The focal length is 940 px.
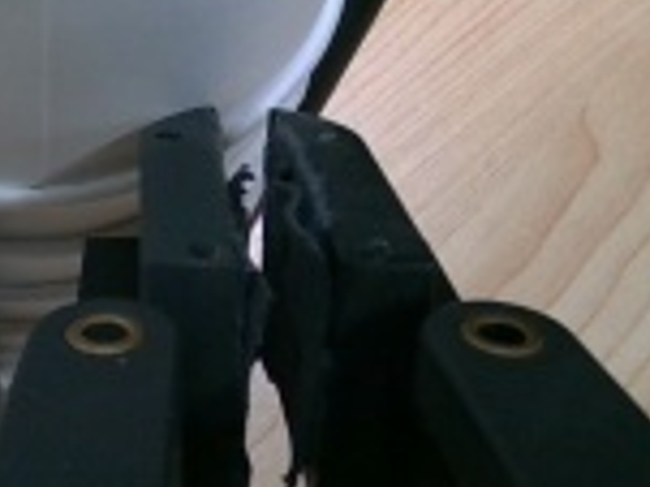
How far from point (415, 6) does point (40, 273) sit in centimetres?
22.0

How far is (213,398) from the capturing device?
78 mm

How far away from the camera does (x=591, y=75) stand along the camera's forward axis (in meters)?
0.305

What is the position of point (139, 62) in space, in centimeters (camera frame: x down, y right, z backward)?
(-1.6, -1.7, -8.3)

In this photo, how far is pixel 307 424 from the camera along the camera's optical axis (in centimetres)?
8.5

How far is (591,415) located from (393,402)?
0.019m

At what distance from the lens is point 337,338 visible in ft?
0.262

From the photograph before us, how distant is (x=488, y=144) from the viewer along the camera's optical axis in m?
0.281

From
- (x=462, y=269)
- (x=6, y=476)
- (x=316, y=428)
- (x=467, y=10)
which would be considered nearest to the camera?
(x=6, y=476)

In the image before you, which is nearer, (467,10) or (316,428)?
(316,428)

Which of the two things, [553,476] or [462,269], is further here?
[462,269]

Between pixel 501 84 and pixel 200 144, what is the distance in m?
0.218

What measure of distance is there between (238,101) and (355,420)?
0.112 feet

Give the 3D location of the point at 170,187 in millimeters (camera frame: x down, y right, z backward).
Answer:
(-5, -14, -83)

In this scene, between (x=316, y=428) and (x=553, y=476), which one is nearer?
(x=553, y=476)

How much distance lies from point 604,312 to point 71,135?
206 millimetres

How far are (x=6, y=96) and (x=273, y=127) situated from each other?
0.029 metres

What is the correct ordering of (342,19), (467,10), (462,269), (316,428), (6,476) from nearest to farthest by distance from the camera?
(6,476) < (316,428) < (342,19) < (462,269) < (467,10)

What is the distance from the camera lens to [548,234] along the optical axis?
0.893ft

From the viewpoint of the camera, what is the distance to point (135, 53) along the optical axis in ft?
0.274

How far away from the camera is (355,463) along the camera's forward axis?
0.084 m

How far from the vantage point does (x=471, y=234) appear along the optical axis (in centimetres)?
26.5

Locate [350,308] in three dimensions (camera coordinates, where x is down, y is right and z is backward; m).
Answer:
(0.005, 0.002, -0.079)
